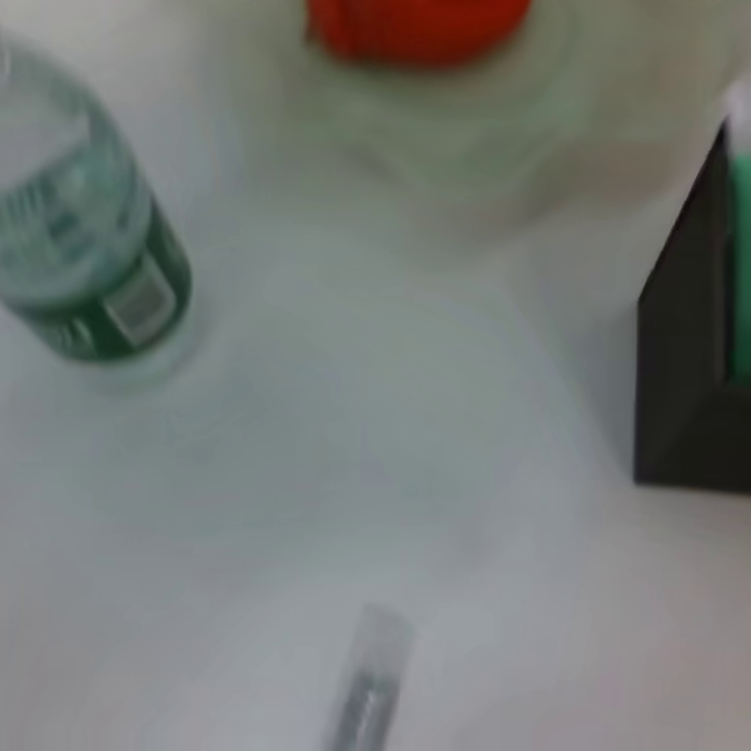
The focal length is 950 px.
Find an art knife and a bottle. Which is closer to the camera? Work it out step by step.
Art knife: pixel (364, 707), depth ≈ 28.9 cm
Bottle: pixel (36, 206), depth ≈ 24.4 cm
Comparison: 24.4 < 28.9
Answer: bottle
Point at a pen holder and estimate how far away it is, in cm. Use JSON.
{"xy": [725, 394], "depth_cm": 22.6}
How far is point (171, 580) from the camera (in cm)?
31.8
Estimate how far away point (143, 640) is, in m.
0.311
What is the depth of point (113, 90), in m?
0.399
